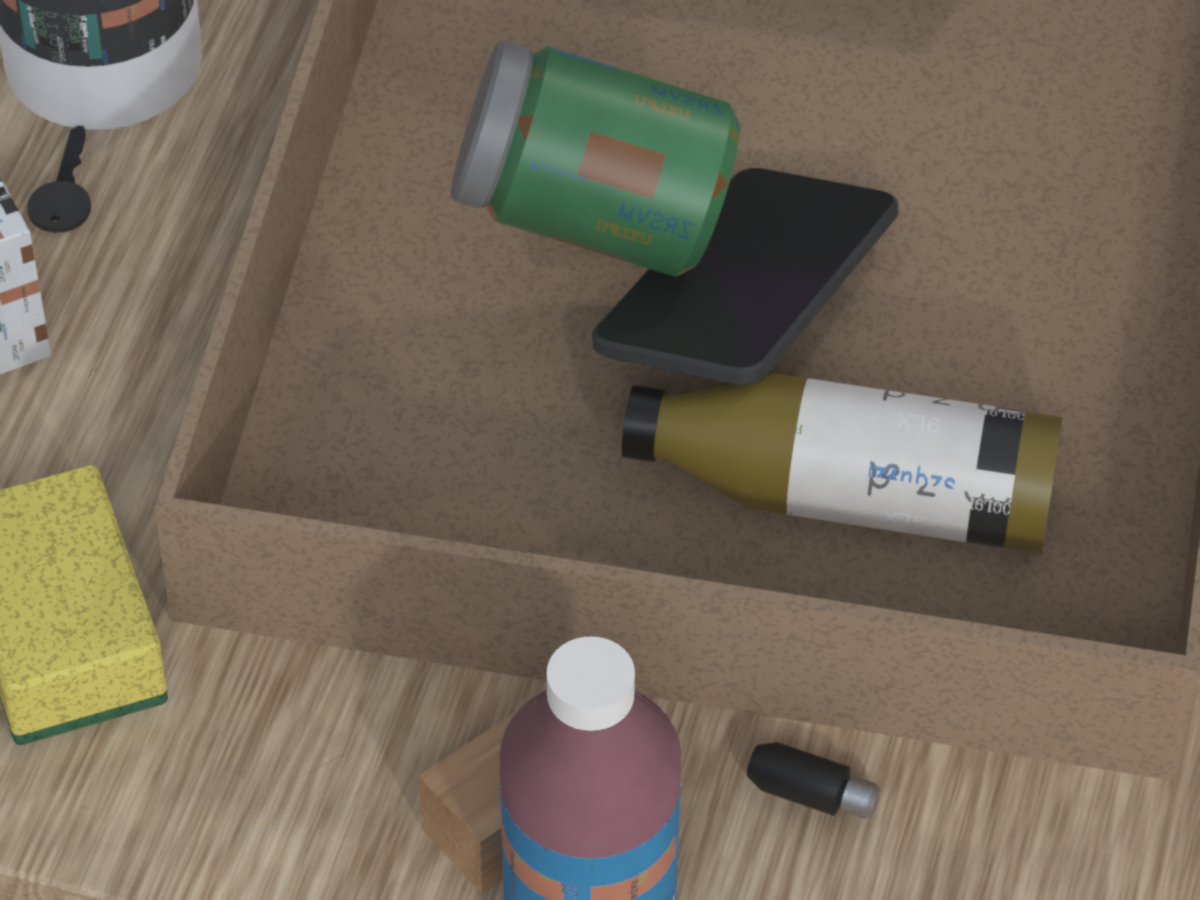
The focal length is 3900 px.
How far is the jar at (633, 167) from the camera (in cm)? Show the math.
Actual size ≈ 10.8 cm
Opposite edges: (469, 117), (724, 195)
Size in the image = sqrt((724 - 469)^2 + (195 - 117)^2) = 267 px
Distance = focal length * actual size / size in the image = 3900 * 10.8 / 267 = 157.8 cm
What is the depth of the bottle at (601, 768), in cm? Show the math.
Actual size ≈ 6.3 cm
Opposite edges: (500, 768), (680, 768)
Size in the image = 680 - 500 = 180 px
Distance = focal length * actual size / size in the image = 3900 * 6.3 / 180 = 136.5 cm
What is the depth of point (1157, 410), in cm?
161.5
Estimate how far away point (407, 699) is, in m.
1.529
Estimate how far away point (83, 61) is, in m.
1.679
